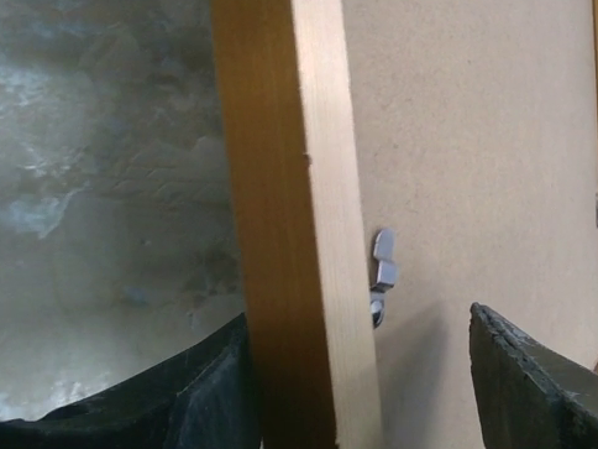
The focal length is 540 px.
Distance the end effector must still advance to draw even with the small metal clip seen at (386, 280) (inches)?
0.4

